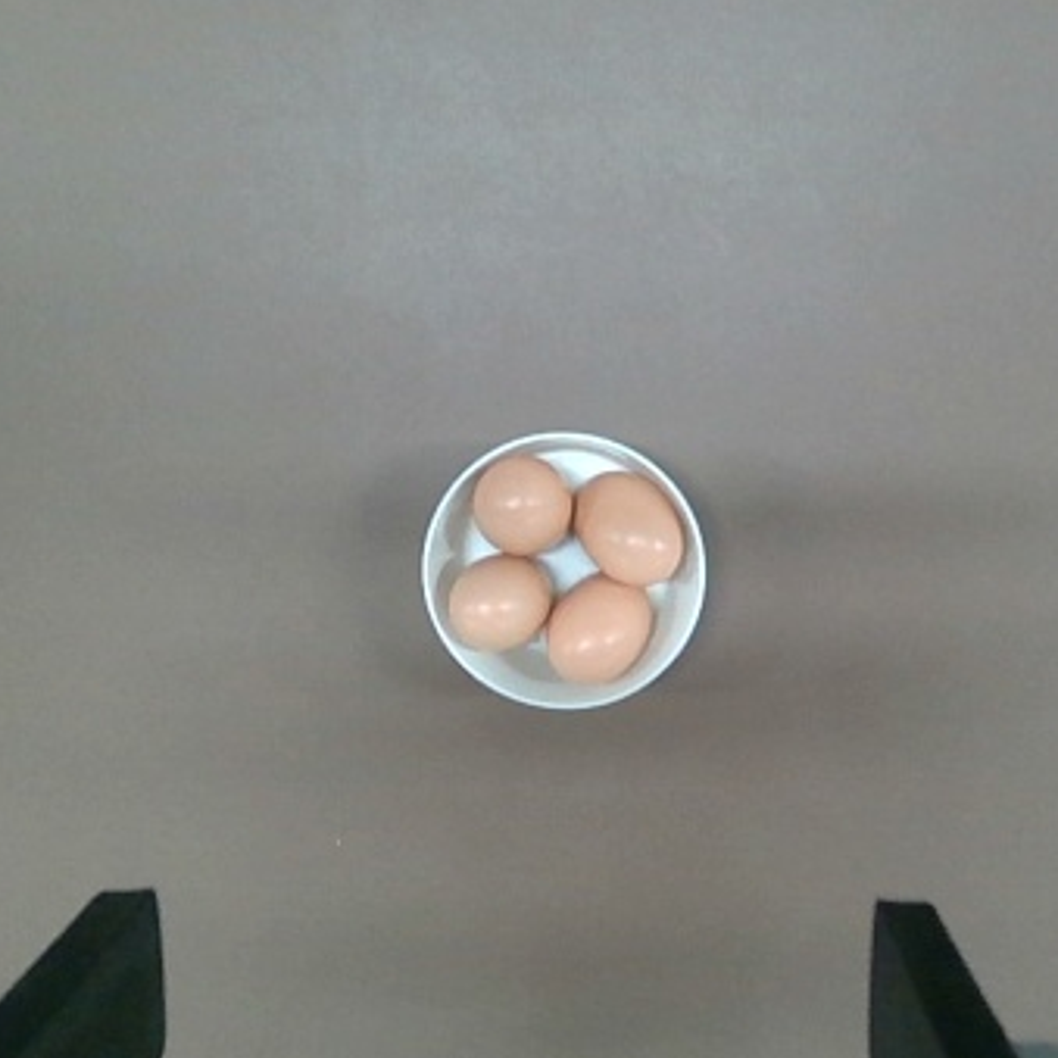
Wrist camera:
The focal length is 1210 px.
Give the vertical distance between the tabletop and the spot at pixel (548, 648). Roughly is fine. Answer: 1 inch.
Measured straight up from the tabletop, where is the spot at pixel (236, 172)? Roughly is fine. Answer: 0 inches.
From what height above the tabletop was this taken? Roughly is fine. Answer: 21 inches.
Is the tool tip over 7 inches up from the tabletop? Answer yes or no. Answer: Yes.
